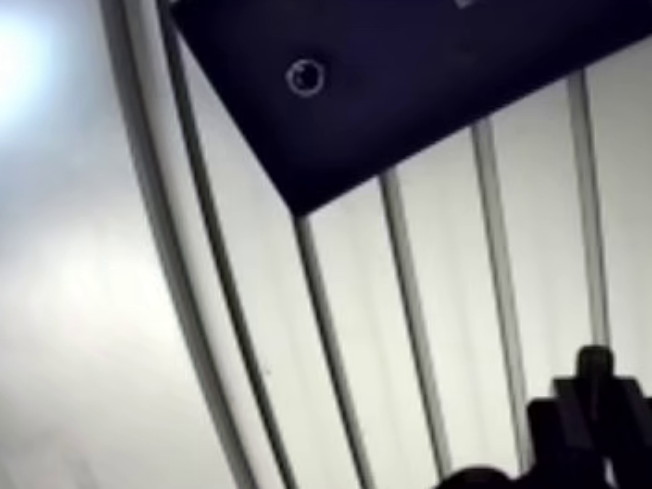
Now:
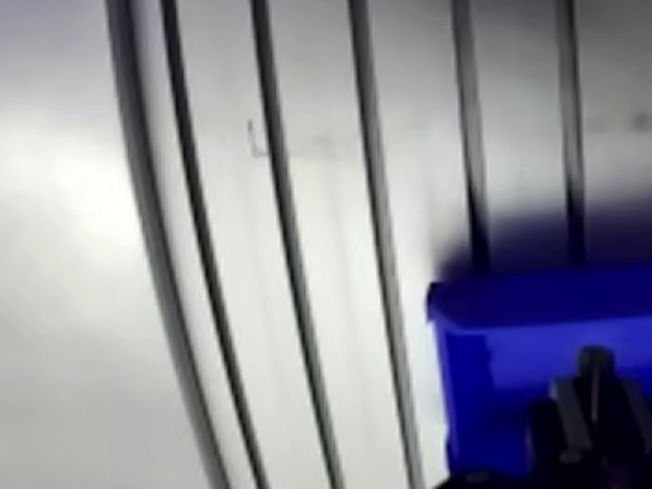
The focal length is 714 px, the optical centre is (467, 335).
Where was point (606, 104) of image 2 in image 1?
hidden
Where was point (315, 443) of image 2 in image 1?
out of view
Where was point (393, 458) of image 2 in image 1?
out of view
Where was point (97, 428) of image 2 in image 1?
out of view
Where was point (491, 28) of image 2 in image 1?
hidden
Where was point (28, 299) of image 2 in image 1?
out of view
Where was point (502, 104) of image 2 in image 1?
out of view
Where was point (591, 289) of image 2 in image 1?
out of view
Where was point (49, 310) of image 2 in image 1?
out of view
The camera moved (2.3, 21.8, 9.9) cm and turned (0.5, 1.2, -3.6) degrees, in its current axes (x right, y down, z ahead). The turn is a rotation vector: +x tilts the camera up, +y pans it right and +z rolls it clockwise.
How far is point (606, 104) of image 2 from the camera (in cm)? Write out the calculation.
Same point in image 1: hidden, so can't triangulate
Estimated depth ~ 33.2 cm
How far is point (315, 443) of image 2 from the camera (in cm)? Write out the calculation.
Same point in image 1: out of view, so can't triangulate
Estimated depth ~ 41.7 cm
